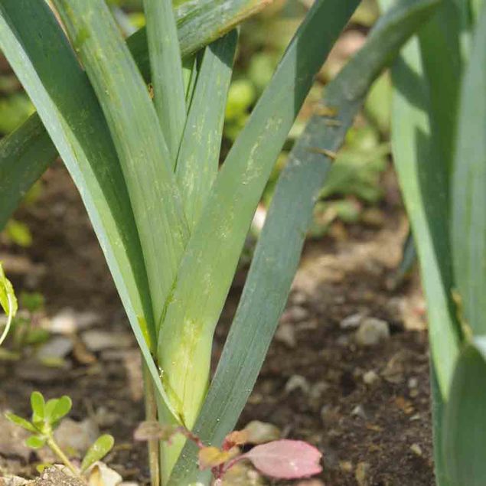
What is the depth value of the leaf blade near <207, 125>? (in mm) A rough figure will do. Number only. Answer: 665
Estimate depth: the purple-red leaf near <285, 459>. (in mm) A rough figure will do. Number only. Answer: 625
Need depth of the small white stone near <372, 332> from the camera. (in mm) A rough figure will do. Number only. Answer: 884
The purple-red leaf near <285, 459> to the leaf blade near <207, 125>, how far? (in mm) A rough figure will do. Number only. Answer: 162
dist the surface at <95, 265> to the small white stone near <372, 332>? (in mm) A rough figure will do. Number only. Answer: 272
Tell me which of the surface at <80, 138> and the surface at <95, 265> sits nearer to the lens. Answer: surface at <80, 138>
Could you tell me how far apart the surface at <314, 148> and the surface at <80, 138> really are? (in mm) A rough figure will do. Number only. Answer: 112
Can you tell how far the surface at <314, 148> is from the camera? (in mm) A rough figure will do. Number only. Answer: 642
